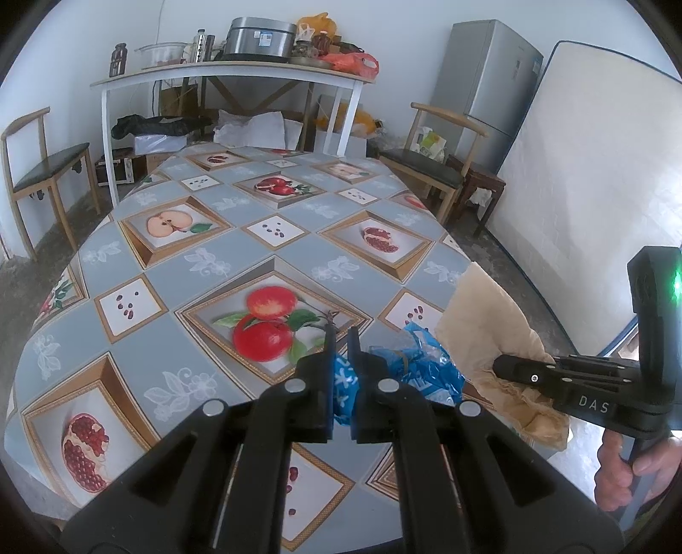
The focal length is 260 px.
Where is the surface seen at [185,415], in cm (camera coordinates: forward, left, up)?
(13.8, 11.0, -10.1)

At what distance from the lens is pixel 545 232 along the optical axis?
125.4 cm

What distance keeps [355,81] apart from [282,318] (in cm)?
92.2

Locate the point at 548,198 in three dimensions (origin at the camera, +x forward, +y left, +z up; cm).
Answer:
(122.8, -130.6, 46.0)

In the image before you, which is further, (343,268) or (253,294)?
(343,268)

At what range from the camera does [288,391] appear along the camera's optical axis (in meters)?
0.076

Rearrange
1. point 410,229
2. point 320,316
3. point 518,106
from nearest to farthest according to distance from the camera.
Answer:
point 320,316 → point 410,229 → point 518,106

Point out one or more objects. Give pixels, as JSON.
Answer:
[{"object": "blue wrapper", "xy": [409, 367]}]

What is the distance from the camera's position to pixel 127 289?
0.647 ft

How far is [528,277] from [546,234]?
0.997 ft

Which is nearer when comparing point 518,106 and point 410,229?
point 410,229

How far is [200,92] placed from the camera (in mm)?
1483

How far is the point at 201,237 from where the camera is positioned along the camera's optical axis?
0.288 metres

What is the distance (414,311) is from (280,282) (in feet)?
0.477

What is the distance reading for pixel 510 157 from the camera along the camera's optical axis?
1545 mm

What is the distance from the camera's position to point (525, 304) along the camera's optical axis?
117.7cm

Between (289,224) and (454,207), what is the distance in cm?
138.0

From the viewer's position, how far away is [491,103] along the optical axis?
1.405m
